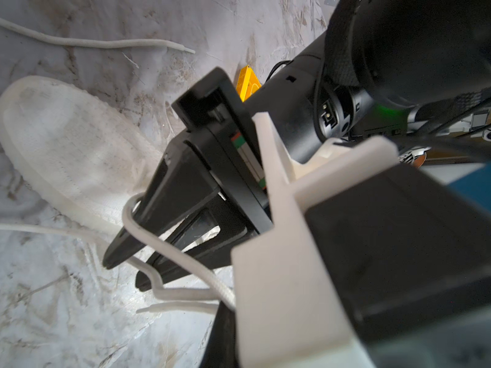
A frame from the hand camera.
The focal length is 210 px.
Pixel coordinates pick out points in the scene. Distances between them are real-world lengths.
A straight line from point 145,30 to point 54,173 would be 0.17 meters long.
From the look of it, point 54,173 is 0.14 meters from the camera.
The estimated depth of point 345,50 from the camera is 0.11 meters.
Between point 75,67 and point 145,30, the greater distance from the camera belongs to point 145,30.
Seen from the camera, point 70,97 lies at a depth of 0.15 meters.
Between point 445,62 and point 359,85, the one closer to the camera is point 445,62.
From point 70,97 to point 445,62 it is 0.21 meters.
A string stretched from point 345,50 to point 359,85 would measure 0.02 meters.
